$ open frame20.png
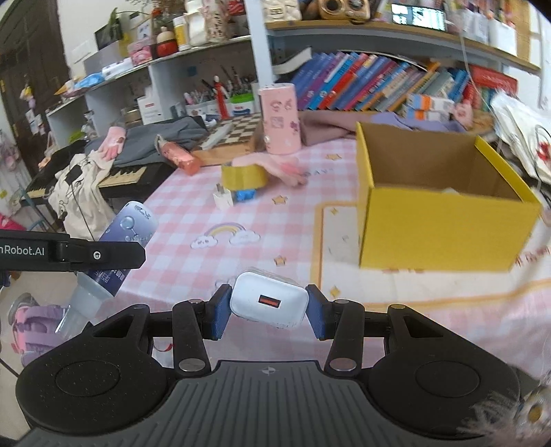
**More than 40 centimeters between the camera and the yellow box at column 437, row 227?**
No

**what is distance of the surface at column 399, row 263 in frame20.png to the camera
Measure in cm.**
About 28.0 centimeters.

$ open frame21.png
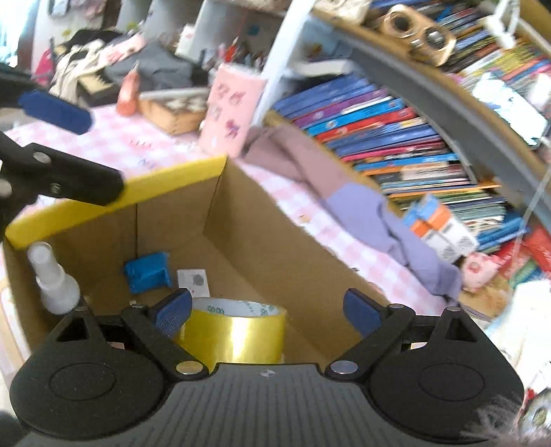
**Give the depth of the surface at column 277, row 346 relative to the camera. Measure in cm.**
About 18.0 centimeters from the camera.

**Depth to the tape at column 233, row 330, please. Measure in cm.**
I'd estimate 16.2 centimeters.

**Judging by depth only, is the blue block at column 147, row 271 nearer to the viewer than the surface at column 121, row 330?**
No

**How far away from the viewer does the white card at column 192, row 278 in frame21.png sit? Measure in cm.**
Maybe 25.3 centimeters.

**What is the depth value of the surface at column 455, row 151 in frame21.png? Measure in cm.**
It's roughly 41.8 centimeters from the lens.

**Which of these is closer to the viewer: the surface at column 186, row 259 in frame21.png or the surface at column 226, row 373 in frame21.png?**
Should be the surface at column 226, row 373 in frame21.png.

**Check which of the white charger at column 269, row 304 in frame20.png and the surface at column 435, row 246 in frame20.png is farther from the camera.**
The surface at column 435, row 246 in frame20.png.

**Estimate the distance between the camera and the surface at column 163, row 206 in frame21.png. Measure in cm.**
I'd say 22.5 centimeters.

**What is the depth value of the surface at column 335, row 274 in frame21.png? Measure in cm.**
Looks like 21.4 centimeters.

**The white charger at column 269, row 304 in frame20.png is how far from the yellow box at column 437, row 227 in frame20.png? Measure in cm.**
21.4 centimeters or so.

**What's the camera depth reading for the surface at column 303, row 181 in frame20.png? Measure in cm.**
Roughly 46.5 centimeters from the viewpoint.

